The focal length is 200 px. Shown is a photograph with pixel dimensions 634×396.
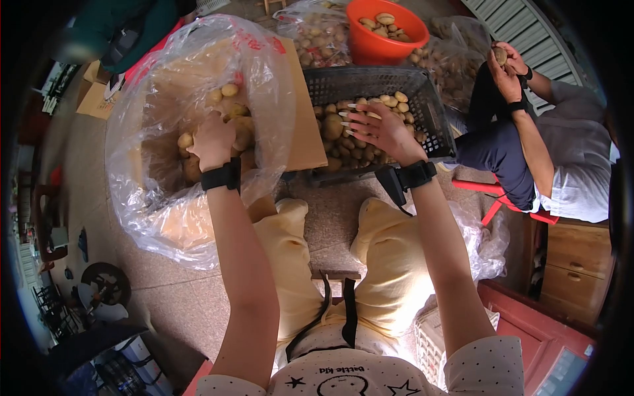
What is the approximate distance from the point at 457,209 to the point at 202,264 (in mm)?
886

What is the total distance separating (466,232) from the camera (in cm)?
59.4

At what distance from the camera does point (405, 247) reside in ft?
1.073

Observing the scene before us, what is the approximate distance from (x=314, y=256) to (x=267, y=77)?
65.9cm

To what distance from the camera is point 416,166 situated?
28.0 centimetres

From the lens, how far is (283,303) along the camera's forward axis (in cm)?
32.8

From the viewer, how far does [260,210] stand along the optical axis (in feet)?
1.263

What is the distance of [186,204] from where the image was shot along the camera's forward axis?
0.323 meters

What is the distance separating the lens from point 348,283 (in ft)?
1.780

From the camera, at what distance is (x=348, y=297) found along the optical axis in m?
0.482

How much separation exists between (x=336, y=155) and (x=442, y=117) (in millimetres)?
412

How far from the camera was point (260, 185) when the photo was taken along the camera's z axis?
333 mm

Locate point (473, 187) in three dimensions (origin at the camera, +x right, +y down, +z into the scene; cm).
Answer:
(82.2, -11.3, 82.2)

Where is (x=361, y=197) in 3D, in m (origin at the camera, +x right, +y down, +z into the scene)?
(0.182, -0.046, 0.800)

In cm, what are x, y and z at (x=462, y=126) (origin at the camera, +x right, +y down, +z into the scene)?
(69.4, -38.9, 71.7)

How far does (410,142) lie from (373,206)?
13.59 inches

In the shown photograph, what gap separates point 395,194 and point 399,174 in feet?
0.110
